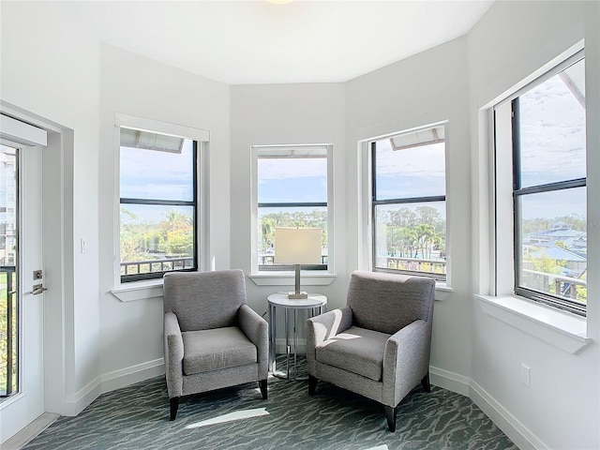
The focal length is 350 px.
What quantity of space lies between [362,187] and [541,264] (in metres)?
1.63

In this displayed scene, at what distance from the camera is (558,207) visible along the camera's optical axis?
2.00 meters

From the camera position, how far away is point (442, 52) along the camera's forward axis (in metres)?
2.79

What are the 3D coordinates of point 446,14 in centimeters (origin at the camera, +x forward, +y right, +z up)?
(239, 100, 144)

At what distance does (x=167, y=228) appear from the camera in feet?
10.7

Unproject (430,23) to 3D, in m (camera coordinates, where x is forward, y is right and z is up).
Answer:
(2.50, 0.93, 1.44)

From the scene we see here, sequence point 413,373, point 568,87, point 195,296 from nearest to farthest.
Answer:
point 568,87, point 413,373, point 195,296

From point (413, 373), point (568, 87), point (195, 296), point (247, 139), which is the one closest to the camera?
point (568, 87)

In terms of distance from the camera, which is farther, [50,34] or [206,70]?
[206,70]

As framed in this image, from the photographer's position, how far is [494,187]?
246cm

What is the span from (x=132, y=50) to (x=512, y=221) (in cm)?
320

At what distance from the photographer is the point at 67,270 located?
243cm

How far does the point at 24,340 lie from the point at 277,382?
5.93 ft

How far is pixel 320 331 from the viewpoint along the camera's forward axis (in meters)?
2.64

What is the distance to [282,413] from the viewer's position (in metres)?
2.43

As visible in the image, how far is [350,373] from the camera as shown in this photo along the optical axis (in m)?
2.40

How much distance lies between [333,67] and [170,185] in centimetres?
184

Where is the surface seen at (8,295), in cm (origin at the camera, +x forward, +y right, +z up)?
(221, -184, -45)

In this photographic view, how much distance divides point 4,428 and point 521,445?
120 inches

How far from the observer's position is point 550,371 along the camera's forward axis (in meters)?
1.86

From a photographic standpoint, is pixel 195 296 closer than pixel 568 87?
No

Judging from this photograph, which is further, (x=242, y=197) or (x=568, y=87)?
(x=242, y=197)

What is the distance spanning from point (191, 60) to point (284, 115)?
96cm
